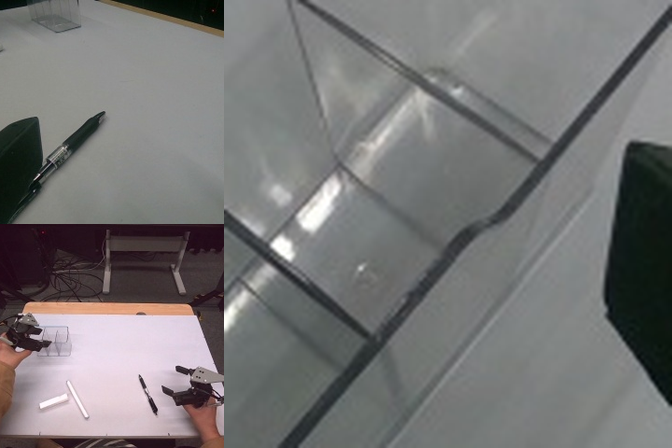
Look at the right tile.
[request] Does the camera see pixel (659, 225) at a greater distance than pixel (285, 218)? True or false?
[reply] False.
[request] depth of the box at (336, 215)
Measure in inches.
[reply] 8.5
[request] What depth would a depth sensor at the camera report for pixel (449, 97) in inches?
[reply] 9.0
[request] In this picture, how far from the camera is pixel (517, 275) in inches?
[reply] 8.2
